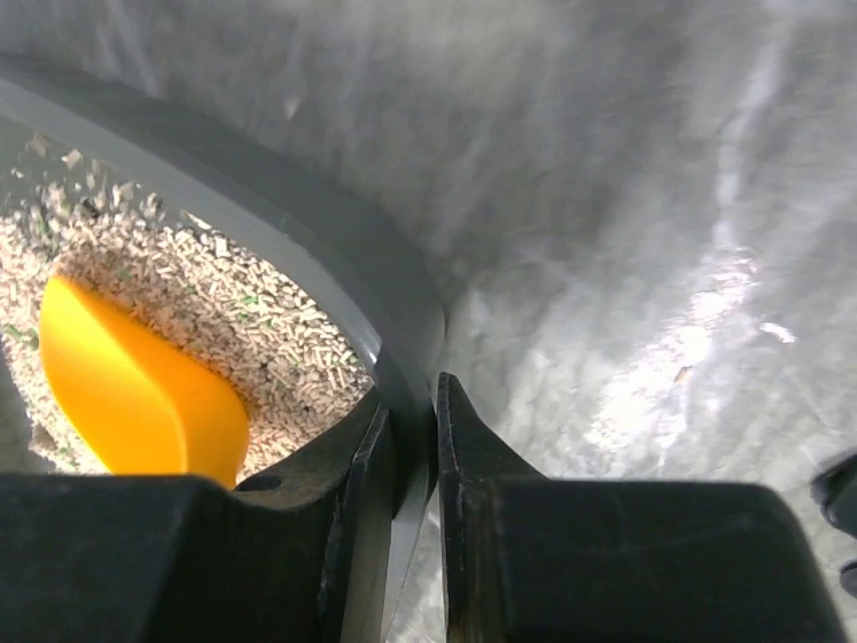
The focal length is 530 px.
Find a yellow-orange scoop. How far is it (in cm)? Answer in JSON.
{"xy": [150, 409], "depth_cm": 18.9}
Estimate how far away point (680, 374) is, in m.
0.158
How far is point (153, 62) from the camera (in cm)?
16.7
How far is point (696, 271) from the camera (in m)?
0.142
